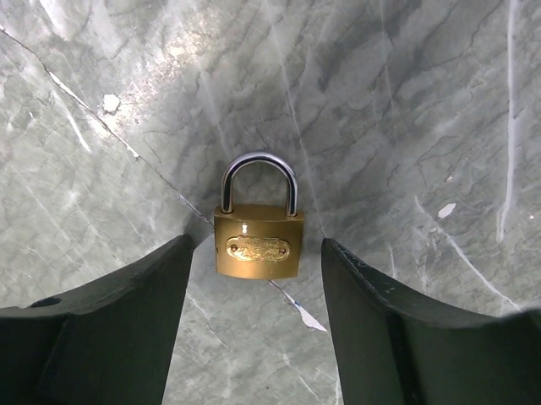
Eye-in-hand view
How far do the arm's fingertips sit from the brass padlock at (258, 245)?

That's about 12 millimetres.

